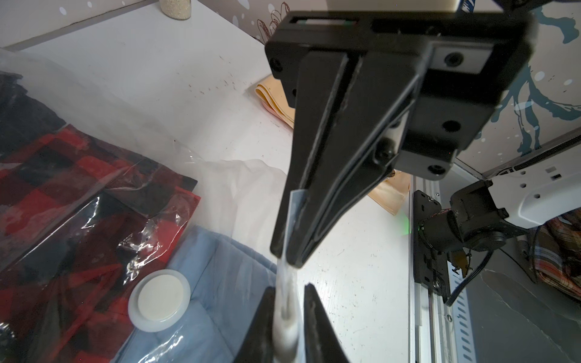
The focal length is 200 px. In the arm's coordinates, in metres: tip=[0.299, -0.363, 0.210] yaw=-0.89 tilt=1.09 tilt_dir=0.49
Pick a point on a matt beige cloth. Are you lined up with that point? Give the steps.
Matt beige cloth: at (271, 95)
Spot straight below the gripper: (234, 311)
Offset right in the image ≈ 0.019 m
Offset up in the image ≈ 0.349 m
Image right, in the arm's axes = (cos(yaw), sin(yaw)) = (cos(-0.89), sin(-0.89)) = (0.629, -0.777)
Image up, in the arm's axes = (-sin(yaw), cos(yaw)) = (0.777, 0.629)
Move = offset right · image right + offset up · image up = 0.019 · (0.629, -0.777) + 0.349 · (0.777, 0.629) = (0.283, 0.205) m
New position = tip + move = (0.299, -0.363) + (0.283, 0.205) = (0.582, -0.158) m
Length of the move = √(0.283² + 0.205²) = 0.349 m
Lined up (within 0.02 m)? 0.349 ≥ 0.02, so no
